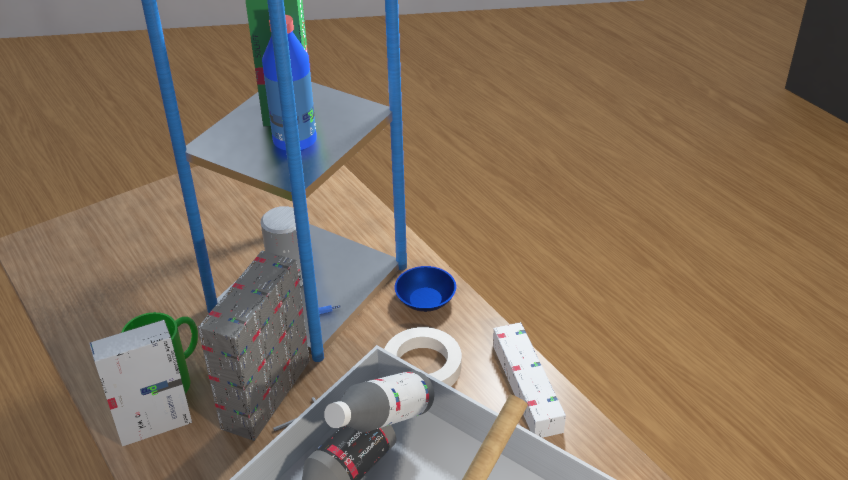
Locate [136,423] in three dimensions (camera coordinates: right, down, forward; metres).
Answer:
(-0.391, 0.249, 1.370)

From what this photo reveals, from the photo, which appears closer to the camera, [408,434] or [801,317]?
[408,434]

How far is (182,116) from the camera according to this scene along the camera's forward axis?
332.8cm

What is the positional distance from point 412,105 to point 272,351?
2083mm

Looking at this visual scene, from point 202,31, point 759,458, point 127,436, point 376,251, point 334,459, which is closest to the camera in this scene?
point 334,459

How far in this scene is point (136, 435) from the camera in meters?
1.384

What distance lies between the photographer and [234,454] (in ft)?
4.504

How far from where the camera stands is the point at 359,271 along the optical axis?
163.0 centimetres

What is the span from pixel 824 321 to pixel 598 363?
1.989 ft

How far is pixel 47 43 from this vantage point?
12.191 feet

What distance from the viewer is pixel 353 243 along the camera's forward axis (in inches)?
66.30

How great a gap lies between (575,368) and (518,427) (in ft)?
3.847

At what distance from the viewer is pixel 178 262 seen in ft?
5.503

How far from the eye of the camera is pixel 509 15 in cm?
382.8

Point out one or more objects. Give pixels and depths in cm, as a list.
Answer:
- box (255, 344): 131.7 cm

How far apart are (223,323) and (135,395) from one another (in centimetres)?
17.4

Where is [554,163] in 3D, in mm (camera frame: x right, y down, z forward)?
(401, -235, 3097)

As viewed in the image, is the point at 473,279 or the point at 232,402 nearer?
the point at 232,402
